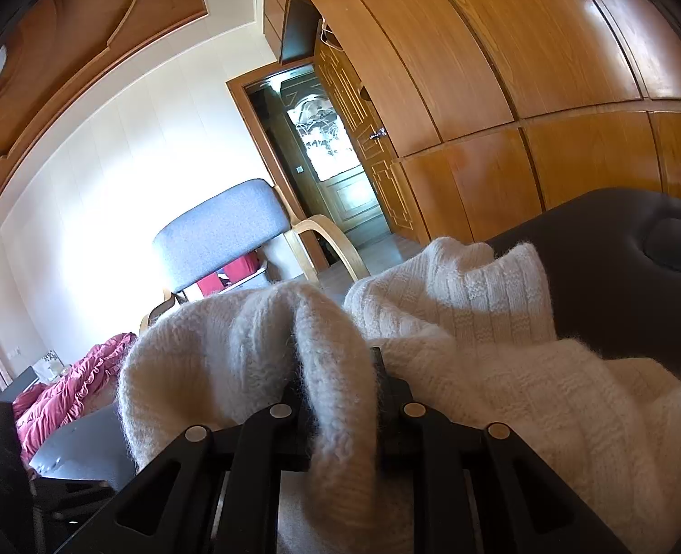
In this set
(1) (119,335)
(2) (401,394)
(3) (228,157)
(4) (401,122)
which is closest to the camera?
(2) (401,394)

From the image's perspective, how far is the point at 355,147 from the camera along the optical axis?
2.48 meters

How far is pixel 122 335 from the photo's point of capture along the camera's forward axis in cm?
162.5

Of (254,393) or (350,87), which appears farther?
(350,87)

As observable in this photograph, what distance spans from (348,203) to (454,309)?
122.99 inches

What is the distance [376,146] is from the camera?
1992 millimetres

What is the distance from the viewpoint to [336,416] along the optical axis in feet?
0.23

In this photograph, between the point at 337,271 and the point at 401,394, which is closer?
the point at 401,394

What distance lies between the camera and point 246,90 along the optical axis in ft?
7.07

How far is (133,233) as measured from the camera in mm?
2146

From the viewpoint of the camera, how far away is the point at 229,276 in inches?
80.91

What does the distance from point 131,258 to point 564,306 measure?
303.3 cm

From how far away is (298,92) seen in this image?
246.8 cm

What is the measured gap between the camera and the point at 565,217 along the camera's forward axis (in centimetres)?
32.5

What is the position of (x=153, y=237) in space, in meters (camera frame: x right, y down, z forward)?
(-1.786, -0.391, 2.212)

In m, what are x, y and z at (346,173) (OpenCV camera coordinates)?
(0.068, -1.167, 3.013)

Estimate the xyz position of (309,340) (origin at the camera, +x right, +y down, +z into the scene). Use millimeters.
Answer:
(-10, 20, 88)

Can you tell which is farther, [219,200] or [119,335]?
[119,335]

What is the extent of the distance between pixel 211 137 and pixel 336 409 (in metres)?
2.71

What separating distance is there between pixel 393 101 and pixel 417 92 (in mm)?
202

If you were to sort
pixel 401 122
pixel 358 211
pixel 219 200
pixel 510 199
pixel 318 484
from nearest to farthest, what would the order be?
pixel 318 484, pixel 510 199, pixel 219 200, pixel 401 122, pixel 358 211

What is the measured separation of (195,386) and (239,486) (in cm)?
6.4

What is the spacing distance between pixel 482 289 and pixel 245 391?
0.14m
